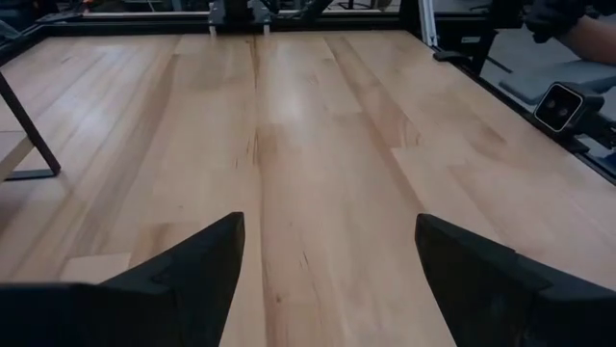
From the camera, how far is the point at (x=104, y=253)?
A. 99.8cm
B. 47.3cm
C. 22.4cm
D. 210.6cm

C. 22.4cm

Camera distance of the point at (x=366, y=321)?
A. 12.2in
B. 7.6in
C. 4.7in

B. 7.6in

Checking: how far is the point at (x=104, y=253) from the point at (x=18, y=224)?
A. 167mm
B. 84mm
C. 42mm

B. 84mm

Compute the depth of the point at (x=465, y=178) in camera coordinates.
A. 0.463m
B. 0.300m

B. 0.300m

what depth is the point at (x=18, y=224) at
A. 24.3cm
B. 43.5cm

A. 24.3cm

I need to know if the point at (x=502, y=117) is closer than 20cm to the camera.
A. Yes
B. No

B. No

